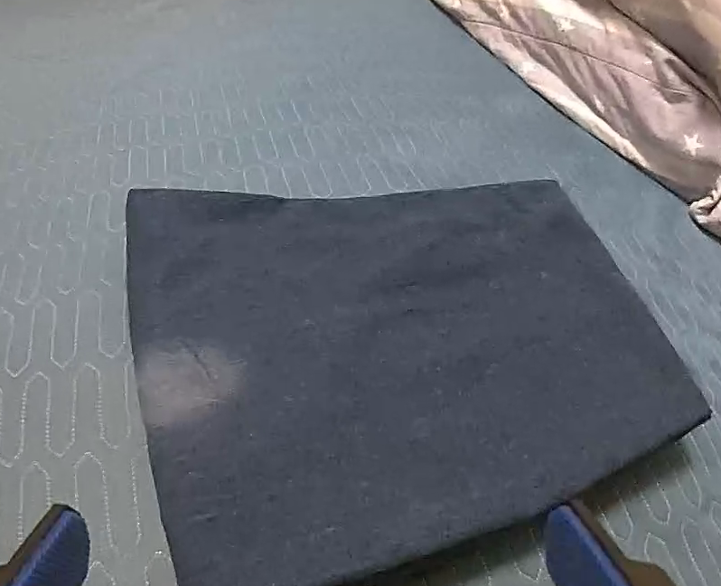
Please tell me the depth of pixel (256,281) as seen from the camera. I need it in centimetres. Reply in plain English.
Answer:
34.2 centimetres.
How far does pixel (48,457) lie from the point of view of this shot (centimetres)? Reply in plain English.
Answer:
Pixel (48,457) sits about 27.7 centimetres away.
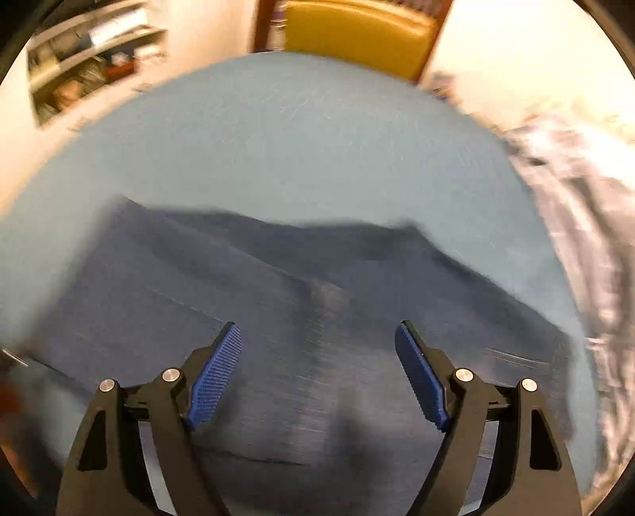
Please tell me the depth of pixel (404,307) as seen from the camera. I need it in centimetres. Reply in plain English.
Answer:
20.2 centimetres.
How far does pixel (506,251) lie from the point of view of this shot (centimetres)? Reply in plain English.
Answer:
Pixel (506,251) sits about 35.4 centimetres away.
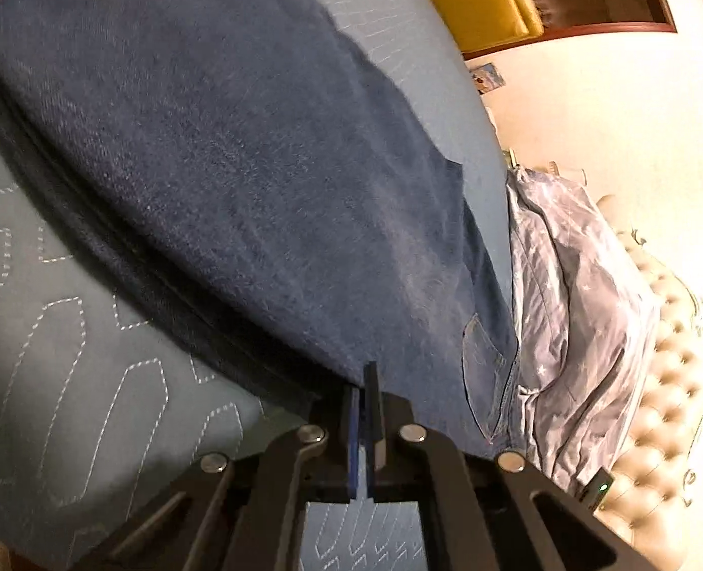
Please tell me the depth of pixel (256,128) as seen from the camera. I need it in centimetres. Reply in plain English.
Answer:
10.9 centimetres.
How far does pixel (306,490) lie from the point of view of this shot (centimetres)? Reply in plain English.
Answer:
Pixel (306,490) sits about 5.9 centimetres away.
